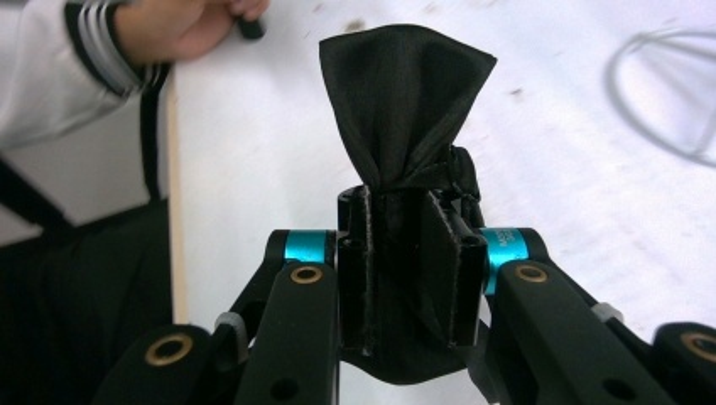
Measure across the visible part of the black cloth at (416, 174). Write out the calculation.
Real size ≈ 9.1 cm
Edges: (405, 26), (432, 376)
Size in pixels = √((432 − 405)² + (376 − 26)²) = 351 px
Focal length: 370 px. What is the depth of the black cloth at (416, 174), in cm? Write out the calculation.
Distance = focal length × real size / size in pixels = 370 × 9.1 / 351 = 9.6 cm
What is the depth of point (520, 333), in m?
0.061
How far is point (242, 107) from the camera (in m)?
0.299
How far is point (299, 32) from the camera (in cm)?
34.1
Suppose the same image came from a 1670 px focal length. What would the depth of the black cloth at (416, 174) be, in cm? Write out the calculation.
Distance = focal length × real size / size in pixels = 1670 × 9.1 / 351 = 43.3 cm
